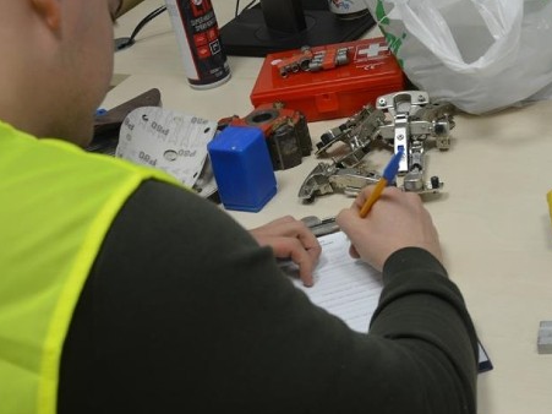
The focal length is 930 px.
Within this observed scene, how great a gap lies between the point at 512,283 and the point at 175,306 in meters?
0.42

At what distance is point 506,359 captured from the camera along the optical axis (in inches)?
31.7

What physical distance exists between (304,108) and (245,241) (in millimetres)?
683

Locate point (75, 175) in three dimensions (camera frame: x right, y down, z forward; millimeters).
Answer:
(-128, -20, 608)

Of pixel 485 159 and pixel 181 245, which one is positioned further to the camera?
pixel 485 159

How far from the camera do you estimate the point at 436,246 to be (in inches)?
35.7

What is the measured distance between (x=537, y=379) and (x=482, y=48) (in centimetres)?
57

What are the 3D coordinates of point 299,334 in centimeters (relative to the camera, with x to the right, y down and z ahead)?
(2, 8, 61)

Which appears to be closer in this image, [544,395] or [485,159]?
[544,395]

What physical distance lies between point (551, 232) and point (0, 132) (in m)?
0.55

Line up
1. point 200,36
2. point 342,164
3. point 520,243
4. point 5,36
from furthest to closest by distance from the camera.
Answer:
point 200,36 > point 342,164 > point 520,243 > point 5,36

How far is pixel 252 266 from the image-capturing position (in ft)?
2.01

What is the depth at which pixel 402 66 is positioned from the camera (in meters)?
1.24

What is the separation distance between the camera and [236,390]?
59cm

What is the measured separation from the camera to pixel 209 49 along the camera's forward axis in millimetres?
1412

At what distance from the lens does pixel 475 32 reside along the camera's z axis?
3.98 ft

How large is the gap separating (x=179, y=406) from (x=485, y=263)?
16.8 inches

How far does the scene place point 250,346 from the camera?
1.94 feet

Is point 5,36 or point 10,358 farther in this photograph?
point 5,36

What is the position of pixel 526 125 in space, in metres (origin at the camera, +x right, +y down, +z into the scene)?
(0.31, -0.10, 1.14)

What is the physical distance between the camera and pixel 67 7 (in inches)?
31.1

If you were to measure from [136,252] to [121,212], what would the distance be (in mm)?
28

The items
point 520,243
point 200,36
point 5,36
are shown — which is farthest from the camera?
point 200,36
